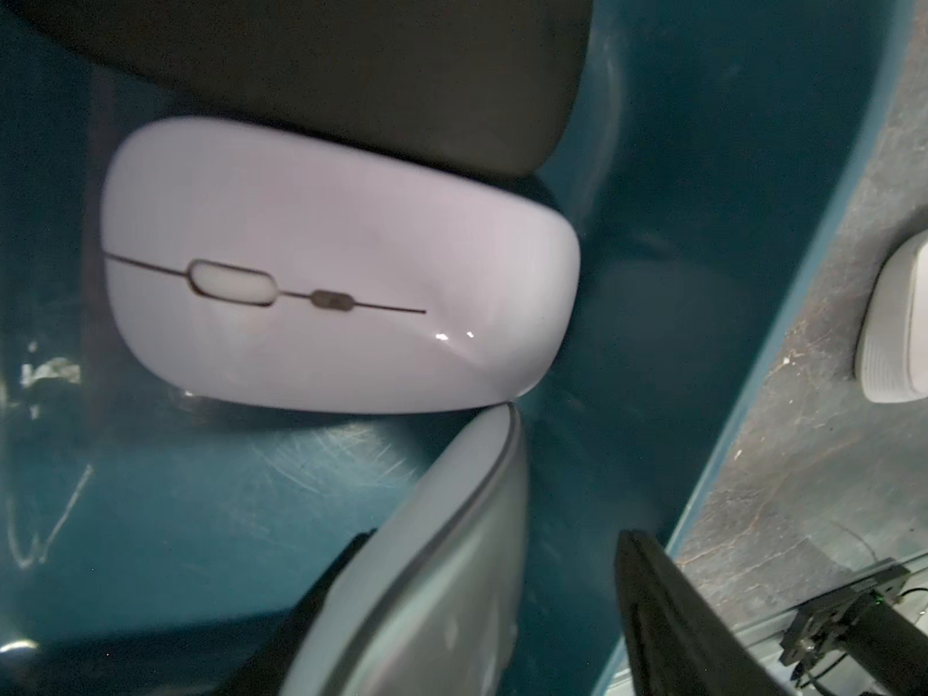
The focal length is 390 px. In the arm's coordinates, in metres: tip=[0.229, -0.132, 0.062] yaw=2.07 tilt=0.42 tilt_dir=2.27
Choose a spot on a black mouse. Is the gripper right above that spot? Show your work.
Black mouse: pixel (354, 73)
Going straight down, the gripper lands at: (439, 442)
Gap right in the picture ≈ -0.018 m
Gap up in the picture ≈ 0.097 m
Picture right, in the arm's axes = (cos(yaw), sin(yaw)) = (cos(2.07), sin(2.07)) = (-0.479, 0.878)
Picture up, in the arm's axes = (-sin(yaw), cos(yaw)) = (-0.878, -0.479)
Move = gap right * picture right + gap up * picture up = -0.018 * (-0.479, 0.878) + 0.097 * (-0.878, -0.479) = (-0.077, -0.062) m
Goal = tip + move = (0.229, -0.132) + (-0.077, -0.062) = (0.152, -0.194) m
Length of the move = sqrt((-0.077)^2 + (-0.062)^2) = 0.099 m
Lined up (within 0.02 m)? 0.099 >= 0.02, so no
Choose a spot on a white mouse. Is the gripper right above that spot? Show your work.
White mouse: pixel (341, 265)
Going straight down, the gripper lands at: (439, 442)
Gap right in the picture ≈ -0.025 m
Gap up in the picture ≈ 0.065 m
Picture right, in the arm's axes = (cos(yaw), sin(yaw)) = (cos(2.07), sin(2.07)) = (-0.479, 0.878)
Picture up, in the arm's axes = (-sin(yaw), cos(yaw)) = (-0.878, -0.479)
Move = gap right * picture right + gap up * picture up = -0.025 * (-0.479, 0.878) + 0.065 * (-0.878, -0.479) = (-0.045, -0.053) m
Goal = tip + move = (0.229, -0.132) + (-0.045, -0.053) = (0.184, -0.185) m
Length of the move = sqrt((-0.045)^2 + (-0.053)^2) = 0.070 m
Lined up (within 0.02 m)? 0.070 >= 0.02, so no
